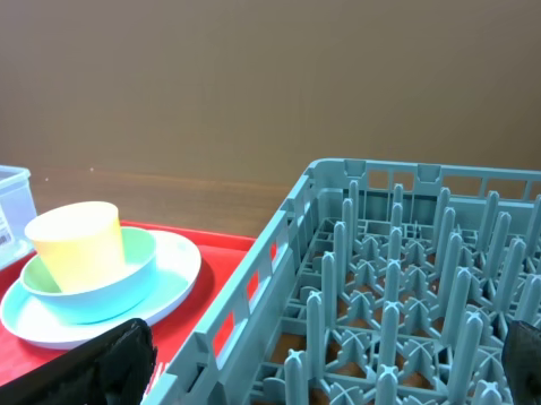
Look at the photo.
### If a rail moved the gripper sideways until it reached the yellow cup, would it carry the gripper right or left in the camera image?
Left

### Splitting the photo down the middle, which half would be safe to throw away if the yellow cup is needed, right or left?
Right

